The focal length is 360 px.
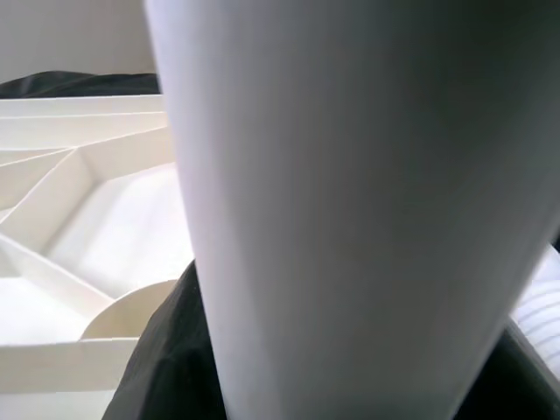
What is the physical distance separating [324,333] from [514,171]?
0.122ft

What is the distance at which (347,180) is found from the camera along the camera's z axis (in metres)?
0.047

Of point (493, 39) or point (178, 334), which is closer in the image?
point (493, 39)

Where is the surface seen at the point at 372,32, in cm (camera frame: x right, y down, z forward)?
(1.1, -2.0, 4.1)

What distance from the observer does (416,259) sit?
0.172 feet

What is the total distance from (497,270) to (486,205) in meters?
0.013

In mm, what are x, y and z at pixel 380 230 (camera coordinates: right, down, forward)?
(14, 4, 50)

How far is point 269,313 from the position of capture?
57 millimetres

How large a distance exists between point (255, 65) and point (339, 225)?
24 millimetres

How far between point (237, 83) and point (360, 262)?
31 millimetres

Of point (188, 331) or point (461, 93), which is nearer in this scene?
point (461, 93)

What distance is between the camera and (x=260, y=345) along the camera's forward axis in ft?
0.197

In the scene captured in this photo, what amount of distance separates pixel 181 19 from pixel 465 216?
0.047 m

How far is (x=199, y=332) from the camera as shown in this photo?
0.063 metres

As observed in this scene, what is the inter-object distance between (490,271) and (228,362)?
4.6 centimetres

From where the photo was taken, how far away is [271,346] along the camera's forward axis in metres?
0.060

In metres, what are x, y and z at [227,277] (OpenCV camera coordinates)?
(-0.009, 0.012, 0.058)

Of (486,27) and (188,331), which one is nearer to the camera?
(486,27)

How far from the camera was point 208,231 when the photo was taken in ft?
0.188

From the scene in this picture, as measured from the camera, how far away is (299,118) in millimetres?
45

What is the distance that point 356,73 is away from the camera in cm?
4.3
